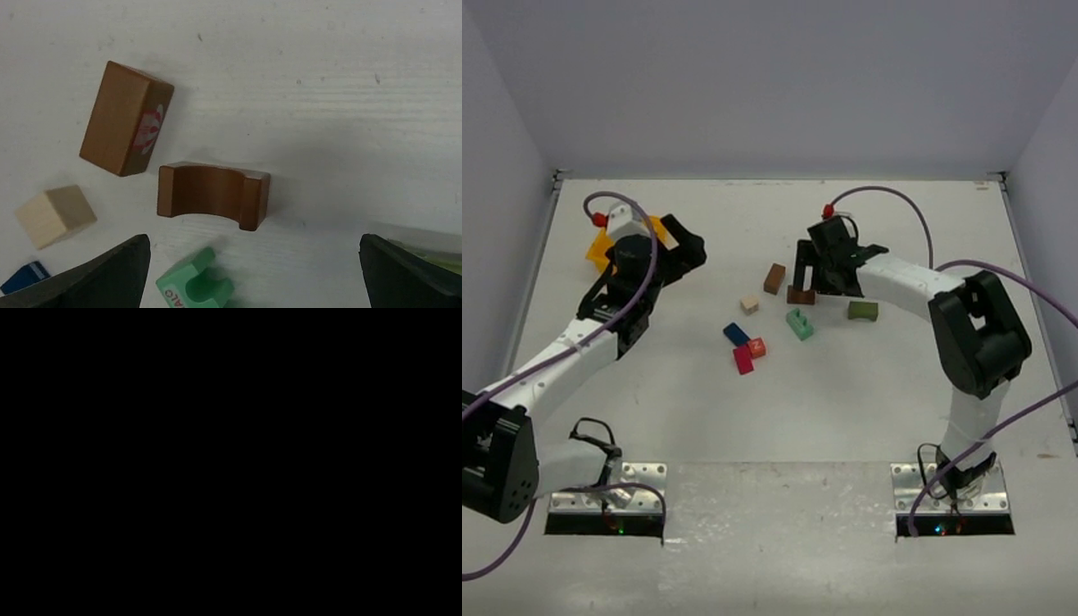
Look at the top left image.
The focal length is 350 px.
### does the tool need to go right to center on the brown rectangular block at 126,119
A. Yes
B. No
B

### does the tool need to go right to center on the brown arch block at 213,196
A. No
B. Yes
A

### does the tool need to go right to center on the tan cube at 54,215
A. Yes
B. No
B

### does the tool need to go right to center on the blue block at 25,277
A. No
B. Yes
A

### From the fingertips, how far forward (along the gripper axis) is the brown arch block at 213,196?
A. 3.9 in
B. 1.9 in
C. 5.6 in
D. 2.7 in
B

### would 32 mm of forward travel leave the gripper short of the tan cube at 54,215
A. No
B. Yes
B

